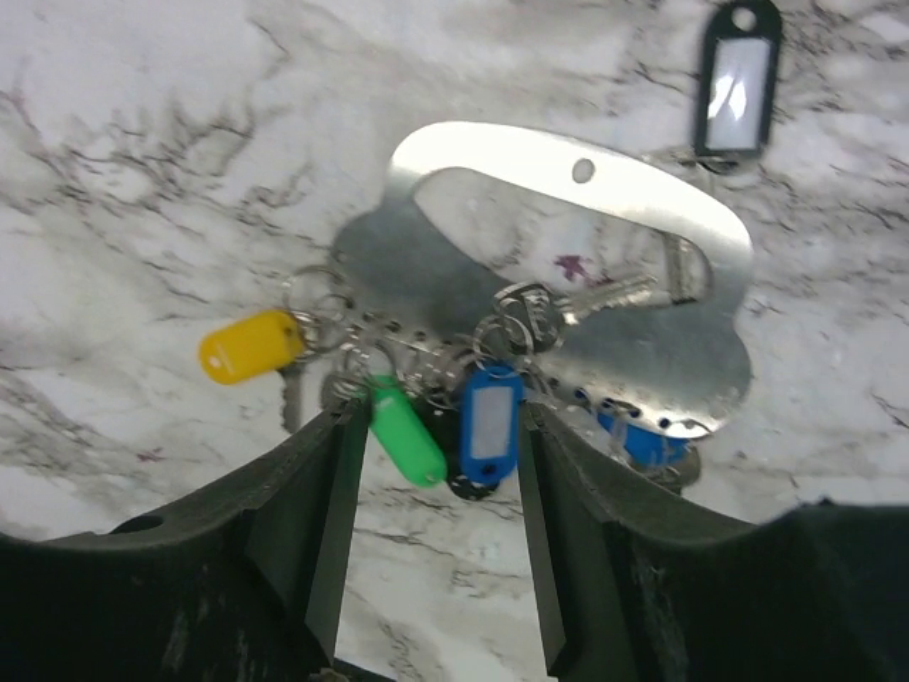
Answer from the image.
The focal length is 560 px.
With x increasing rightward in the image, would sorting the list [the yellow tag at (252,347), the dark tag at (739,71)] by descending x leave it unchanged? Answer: no
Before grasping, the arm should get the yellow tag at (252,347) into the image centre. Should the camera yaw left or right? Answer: left
